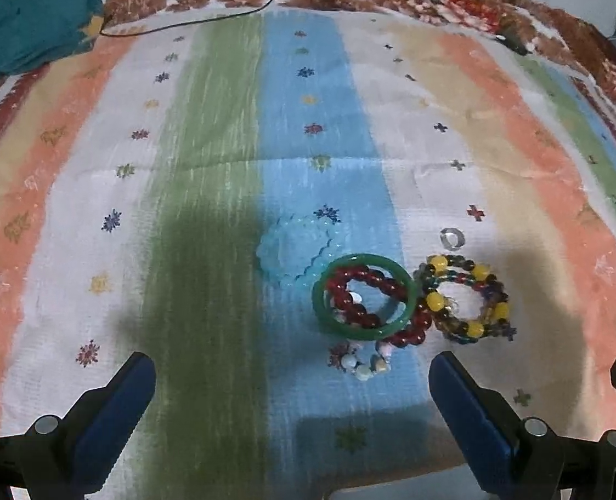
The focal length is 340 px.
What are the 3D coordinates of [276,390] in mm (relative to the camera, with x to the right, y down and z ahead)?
(-20, 92, 206)

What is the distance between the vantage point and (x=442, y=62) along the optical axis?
0.452m

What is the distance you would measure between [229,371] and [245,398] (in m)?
0.022

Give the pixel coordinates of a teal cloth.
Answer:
(23,17)

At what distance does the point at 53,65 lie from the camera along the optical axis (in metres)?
0.412

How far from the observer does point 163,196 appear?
277 mm

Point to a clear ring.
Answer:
(452,237)

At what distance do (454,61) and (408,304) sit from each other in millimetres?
451

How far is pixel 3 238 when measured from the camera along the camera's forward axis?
241 millimetres

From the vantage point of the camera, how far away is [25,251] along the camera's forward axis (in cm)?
23.6

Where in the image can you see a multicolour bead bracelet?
(465, 304)

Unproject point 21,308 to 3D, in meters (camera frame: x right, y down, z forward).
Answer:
(-0.245, 0.048, 0.209)

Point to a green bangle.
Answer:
[362, 297]

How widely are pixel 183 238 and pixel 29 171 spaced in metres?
0.239

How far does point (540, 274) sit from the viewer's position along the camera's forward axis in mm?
268

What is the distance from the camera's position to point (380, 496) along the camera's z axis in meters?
0.163

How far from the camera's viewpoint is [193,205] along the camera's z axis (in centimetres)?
27.6

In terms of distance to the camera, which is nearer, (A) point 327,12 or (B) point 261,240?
(B) point 261,240

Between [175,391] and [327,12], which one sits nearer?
[175,391]

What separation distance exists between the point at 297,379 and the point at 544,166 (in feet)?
1.286

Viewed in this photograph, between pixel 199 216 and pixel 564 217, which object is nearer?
pixel 199 216

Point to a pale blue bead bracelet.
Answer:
(295,252)
